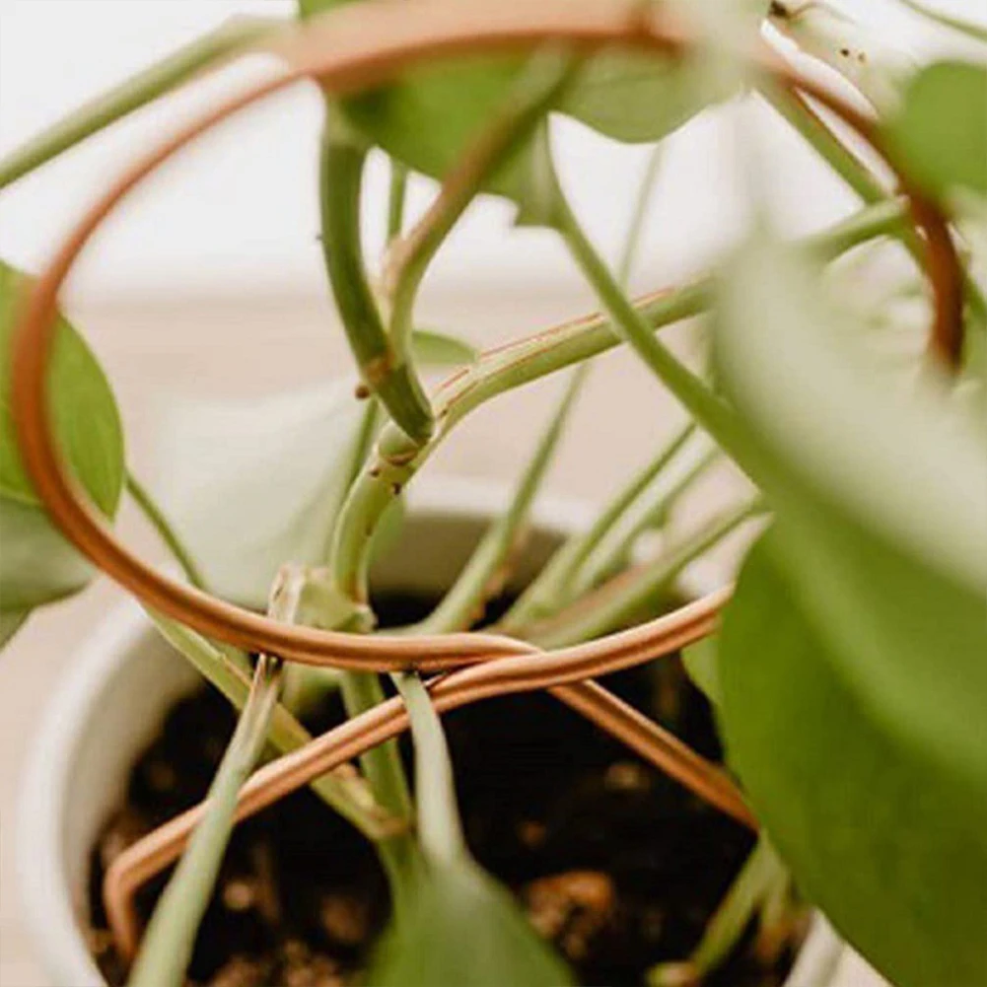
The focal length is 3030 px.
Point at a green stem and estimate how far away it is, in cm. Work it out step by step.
Location: (511, 378)
Endpoints: (336, 525), (881, 204)
Span in pixels = sqrt((881 - 336)^2 + (525 - 204)^2) = 633 px
Actual span ≈ 9.0 cm
Distance from the camera = focal length * actual span / span in pixels = 3030 * 9.0 / 633 = 43.1 cm
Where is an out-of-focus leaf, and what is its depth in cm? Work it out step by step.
Location: (257, 480)
Endpoints: (198, 562), (340, 380)
Span in pixels = sqrt((340 - 198)^2 + (562 - 380)^2) = 231 px
Actual span ≈ 4.0 cm
Distance from the camera = focal length * actual span / span in pixels = 3030 * 4.0 / 231 = 52.5 cm
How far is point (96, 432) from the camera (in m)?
0.445
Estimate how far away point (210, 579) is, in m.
0.513
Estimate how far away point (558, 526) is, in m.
0.576
